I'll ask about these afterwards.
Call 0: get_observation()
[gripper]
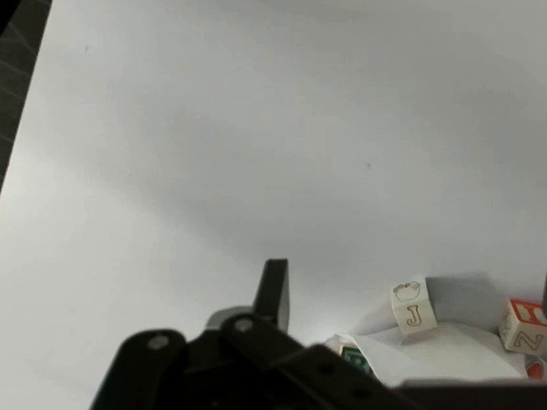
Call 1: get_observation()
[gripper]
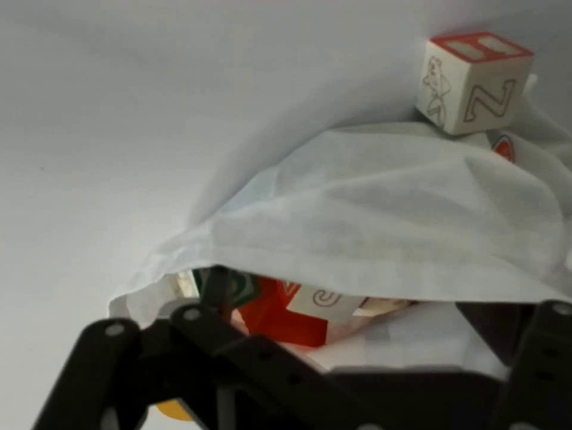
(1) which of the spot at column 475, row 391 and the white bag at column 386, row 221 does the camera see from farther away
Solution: the white bag at column 386, row 221
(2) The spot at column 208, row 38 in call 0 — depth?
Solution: 0.345 m
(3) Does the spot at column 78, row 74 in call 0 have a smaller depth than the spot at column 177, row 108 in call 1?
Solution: no
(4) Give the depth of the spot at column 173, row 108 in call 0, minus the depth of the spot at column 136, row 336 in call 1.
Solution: 0.264 m
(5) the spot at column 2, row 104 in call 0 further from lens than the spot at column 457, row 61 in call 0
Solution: yes
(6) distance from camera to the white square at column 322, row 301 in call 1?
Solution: 0.173 m
